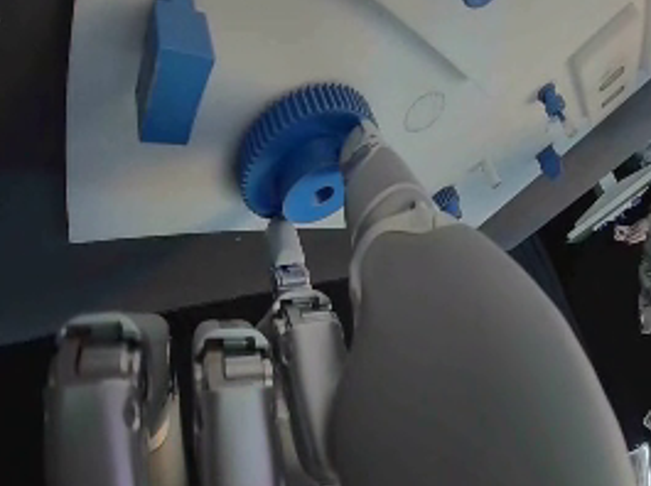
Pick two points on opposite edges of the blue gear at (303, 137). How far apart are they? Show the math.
True span ≈ 4.9 cm
Endpoints: (275, 216), (322, 85)
Apparent span = sqrt((322 - 275)^2 + (216 - 85)^2) = 139 px
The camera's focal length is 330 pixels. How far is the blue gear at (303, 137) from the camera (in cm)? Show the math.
Depth = focal length * true span / apparent span = 330 * 4.9 / 139 = 11.6 cm
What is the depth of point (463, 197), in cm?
27.7
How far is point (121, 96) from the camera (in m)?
0.073
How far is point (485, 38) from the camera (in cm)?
11.0
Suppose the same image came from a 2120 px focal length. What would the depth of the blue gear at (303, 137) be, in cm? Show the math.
Depth = focal length * true span / apparent span = 2120 * 4.9 / 139 = 74.7 cm
